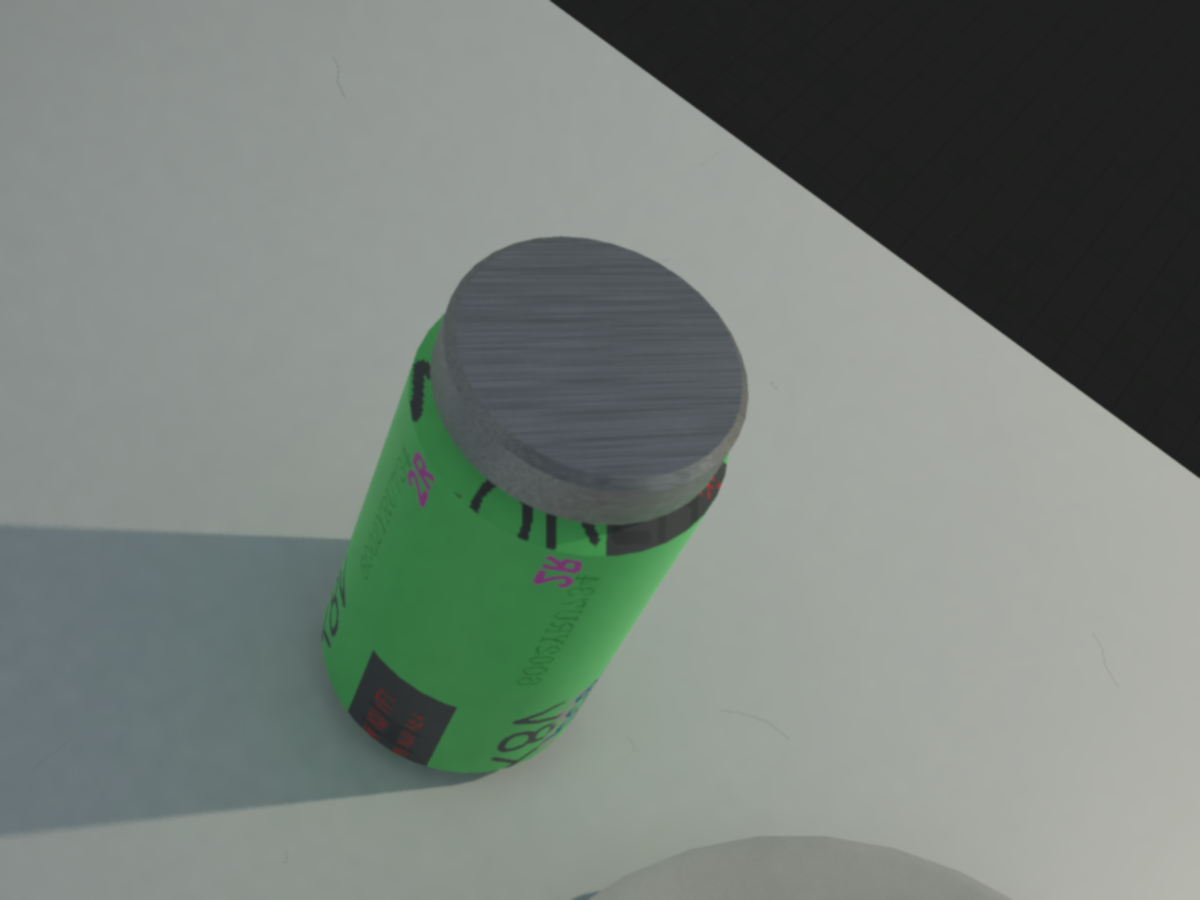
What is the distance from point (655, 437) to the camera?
0.319 meters

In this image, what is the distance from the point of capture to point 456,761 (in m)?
0.396

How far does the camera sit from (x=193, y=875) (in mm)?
375

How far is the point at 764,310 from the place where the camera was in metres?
0.524

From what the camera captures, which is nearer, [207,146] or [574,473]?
[574,473]

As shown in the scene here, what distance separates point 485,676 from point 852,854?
10.5cm

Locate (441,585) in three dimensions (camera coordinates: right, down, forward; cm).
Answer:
(-3.2, 2.7, 34.3)

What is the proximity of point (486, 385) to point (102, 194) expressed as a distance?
20.6 centimetres

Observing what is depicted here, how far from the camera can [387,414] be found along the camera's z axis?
46.0cm

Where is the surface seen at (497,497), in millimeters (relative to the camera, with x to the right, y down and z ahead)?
(-19, 9, 321)

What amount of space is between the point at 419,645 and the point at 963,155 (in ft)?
5.118

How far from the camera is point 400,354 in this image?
0.473m

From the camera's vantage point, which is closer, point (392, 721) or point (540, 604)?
point (540, 604)

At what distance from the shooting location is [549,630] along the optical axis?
34.7cm

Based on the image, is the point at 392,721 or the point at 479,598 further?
the point at 392,721

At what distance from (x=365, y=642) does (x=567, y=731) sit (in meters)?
0.067

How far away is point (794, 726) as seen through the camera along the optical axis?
44.2 centimetres

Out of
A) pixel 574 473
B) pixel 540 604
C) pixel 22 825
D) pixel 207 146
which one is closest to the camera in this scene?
pixel 574 473

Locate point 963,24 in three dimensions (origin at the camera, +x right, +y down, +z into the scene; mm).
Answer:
(413, -484, 1955)

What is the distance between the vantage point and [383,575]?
35.9 cm

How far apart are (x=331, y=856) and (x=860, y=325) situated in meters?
0.241

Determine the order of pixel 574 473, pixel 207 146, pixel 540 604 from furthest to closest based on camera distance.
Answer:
pixel 207 146 → pixel 540 604 → pixel 574 473

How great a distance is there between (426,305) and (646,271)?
155mm
